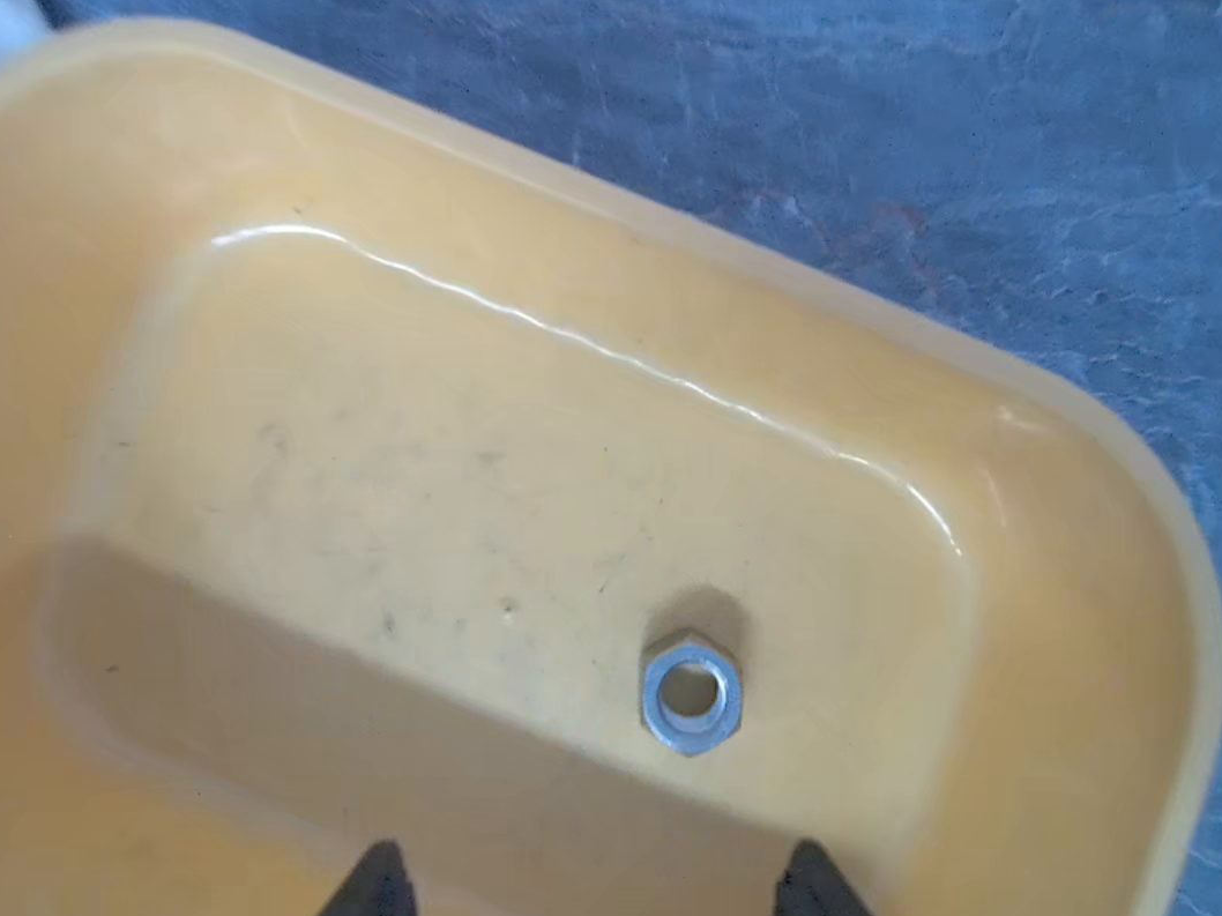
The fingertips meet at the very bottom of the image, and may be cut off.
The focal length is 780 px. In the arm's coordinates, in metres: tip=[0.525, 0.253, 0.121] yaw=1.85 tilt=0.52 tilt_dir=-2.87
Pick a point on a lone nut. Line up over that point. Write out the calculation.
Lone nut: pixel (692, 695)
Going straight down, the gripper lands at: (586, 702)
Error right in the image ≈ 0.026 m
Error up in the image ≈ 0.002 m
Image right, in the arm's axes = (cos(yaw), sin(yaw)) = (cos(1.85), sin(1.85)) = (-0.276, 0.961)
Image up, in the arm's axes = (-sin(yaw), cos(yaw)) = (-0.961, -0.276)
Move = error right × image right + error up × image up = 0.026 × (-0.276, 0.961) + 0.002 × (-0.961, -0.276) = (-0.009, 0.024) m
New position = tip + move = (0.525, 0.253) + (-0.009, 0.024) = (0.516, 0.277) m
Distance to move = √((-0.009)² + 0.024²) = 0.026 m
Lined up to begin with (within 0.02 m)? 0.026 ≥ 0.02, so no
